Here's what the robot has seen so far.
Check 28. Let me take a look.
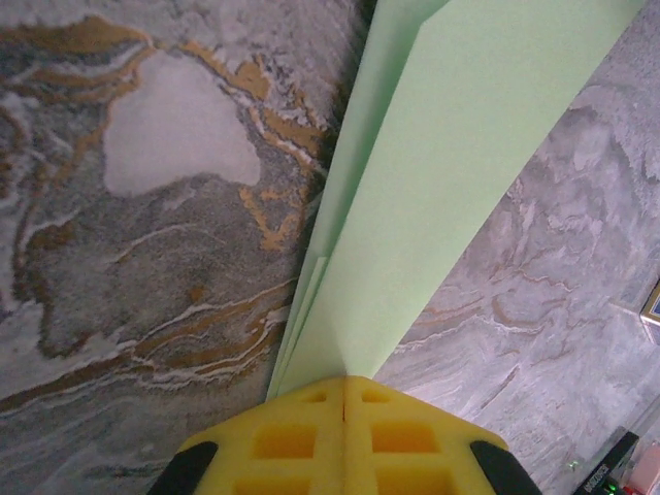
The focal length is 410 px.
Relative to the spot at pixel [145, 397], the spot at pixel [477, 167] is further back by 0.026 meters.
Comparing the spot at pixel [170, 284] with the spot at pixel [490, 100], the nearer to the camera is the spot at pixel [170, 284].
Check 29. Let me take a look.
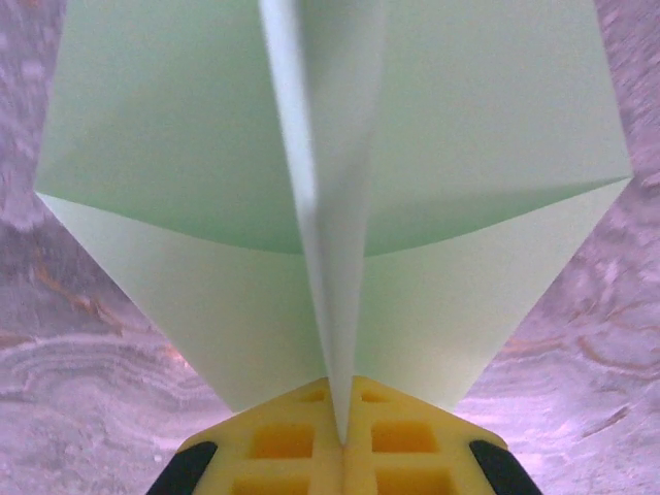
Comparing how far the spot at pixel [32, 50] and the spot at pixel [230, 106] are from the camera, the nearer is the spot at pixel [230, 106].
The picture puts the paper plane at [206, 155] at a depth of 0.065 meters.
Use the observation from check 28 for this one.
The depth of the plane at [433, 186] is 0.084 meters.
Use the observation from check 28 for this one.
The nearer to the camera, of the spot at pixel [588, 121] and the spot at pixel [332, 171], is the spot at pixel [332, 171].
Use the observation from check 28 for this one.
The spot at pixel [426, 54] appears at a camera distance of 0.071 meters.
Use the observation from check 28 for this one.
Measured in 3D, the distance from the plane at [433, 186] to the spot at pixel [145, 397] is 0.066 meters.
